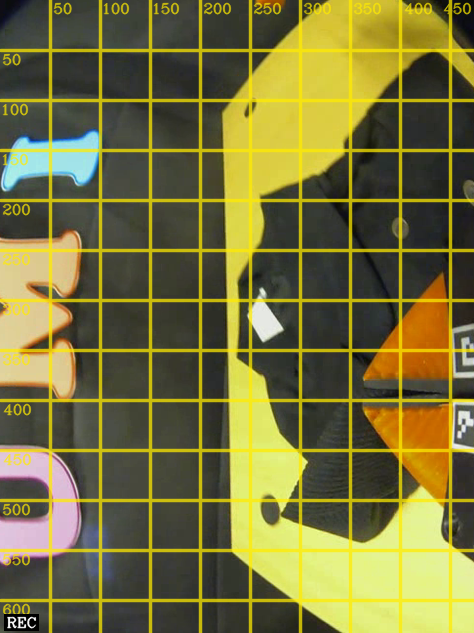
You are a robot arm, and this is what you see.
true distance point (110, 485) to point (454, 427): 25.1 inches
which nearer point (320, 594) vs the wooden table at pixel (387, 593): the wooden table at pixel (387, 593)
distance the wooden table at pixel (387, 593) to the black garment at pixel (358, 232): 15.6 inches
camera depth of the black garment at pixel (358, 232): 12.4 inches
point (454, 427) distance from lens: 2.3 inches
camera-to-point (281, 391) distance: 15.9 inches
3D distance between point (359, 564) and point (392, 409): 10.9 inches
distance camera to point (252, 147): 22.5 inches
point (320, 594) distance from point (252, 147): 30.3 inches
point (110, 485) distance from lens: 19.6 inches
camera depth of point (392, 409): 4.1 inches
